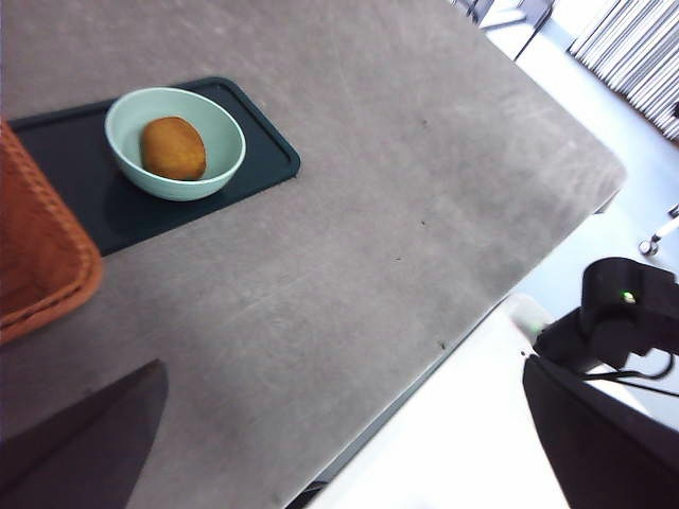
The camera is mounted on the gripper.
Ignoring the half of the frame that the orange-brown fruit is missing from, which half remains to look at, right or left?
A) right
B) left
B

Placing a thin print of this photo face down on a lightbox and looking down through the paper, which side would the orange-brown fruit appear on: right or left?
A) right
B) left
A

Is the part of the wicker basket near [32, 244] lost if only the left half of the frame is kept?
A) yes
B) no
B

